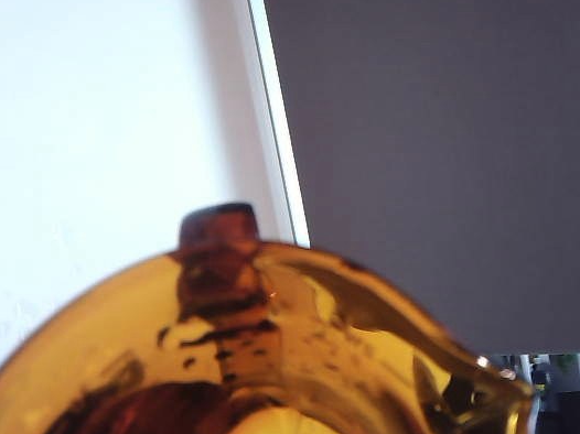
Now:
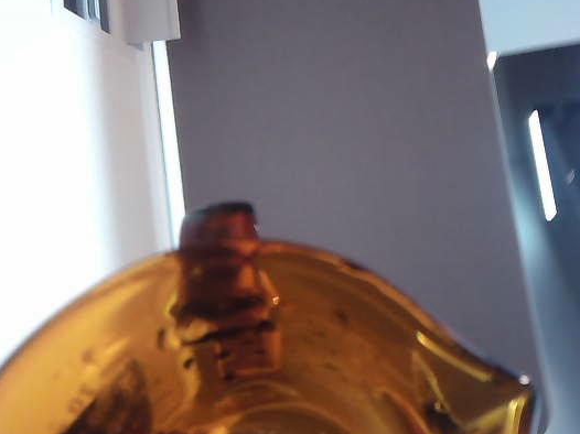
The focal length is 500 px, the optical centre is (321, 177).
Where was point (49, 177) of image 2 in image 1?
[157, 89]
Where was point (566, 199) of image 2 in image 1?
out of view
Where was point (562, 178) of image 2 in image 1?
out of view
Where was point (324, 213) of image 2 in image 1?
[434, 109]
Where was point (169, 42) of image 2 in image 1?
out of view
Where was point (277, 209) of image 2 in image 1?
[382, 110]
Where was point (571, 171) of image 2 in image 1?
out of view
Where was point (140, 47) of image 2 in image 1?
out of view
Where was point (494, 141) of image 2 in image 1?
out of view
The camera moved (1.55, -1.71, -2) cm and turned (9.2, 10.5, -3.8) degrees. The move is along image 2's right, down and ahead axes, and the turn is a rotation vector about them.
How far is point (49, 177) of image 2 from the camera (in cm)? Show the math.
In image 1: (157, 89)
Lens distortion: small
With the camera's turn undone = (157, 89) rotated by (-9.2, -10.5, 3.8) degrees = (56, 152)
Disparity in y = 152 - 177 = -25 px
Pixels from centre = 152 - 177 = -25 px
Depth = (focal length · move down - pixels from centre · move ahead) / disparity = (500 · (-1.71) - (-25) · (-2)) / (-25) = (-855 - 50) / (-25) = -905 / (-25) = 36.2 cm
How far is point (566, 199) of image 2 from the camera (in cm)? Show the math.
In image 1: out of view, so can't triangulate
Depth ≈ 371.0 cm
